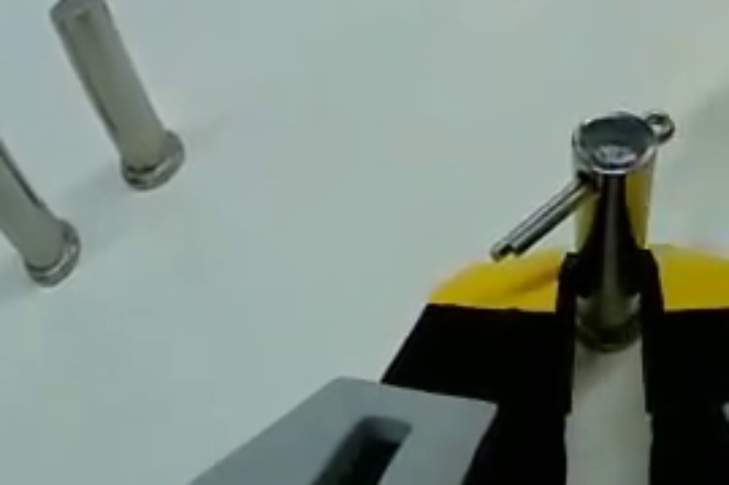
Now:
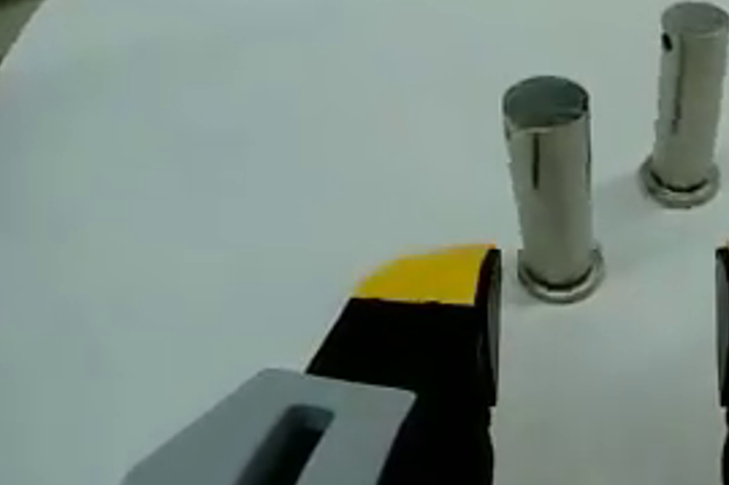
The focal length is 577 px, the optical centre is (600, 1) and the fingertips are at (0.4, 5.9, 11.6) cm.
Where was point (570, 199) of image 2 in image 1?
[1, 185]
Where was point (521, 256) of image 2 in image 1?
[19, 243]
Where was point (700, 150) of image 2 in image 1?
[138, 127]
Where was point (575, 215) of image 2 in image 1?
[14, 200]
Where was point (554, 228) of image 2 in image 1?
[7, 215]
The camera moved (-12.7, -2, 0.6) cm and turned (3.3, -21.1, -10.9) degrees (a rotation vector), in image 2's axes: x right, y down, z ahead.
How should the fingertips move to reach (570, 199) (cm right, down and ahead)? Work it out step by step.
In image 1: (1, 185)
Lens distortion: too large to triangulate
Estimated depth ≈ 13.3 cm
Right of the camera ≈ -0.7 cm
Down from the camera ≈ 4.8 cm
From the fingertips = (right, down, depth) − fingertips = (-0.7, 4.8, 13.3) − (0.4, 5.9, 11.6) = (-1.1, -1.1, 1.7) cm
Between the fingers? no
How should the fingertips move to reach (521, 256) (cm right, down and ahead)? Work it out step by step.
In image 1: (19, 243)
Lens distortion: too large to triangulate
Estimated depth ≈ 15.0 cm
Right of the camera ≈ -2.2 cm
Down from the camera ≈ 7.2 cm
From the fingertips = (right, down, depth) − fingertips = (-2.2, 7.2, 15.0) − (0.4, 5.9, 11.6) = (-2.6, 1.3, 3.4) cm
Between the fingers? no
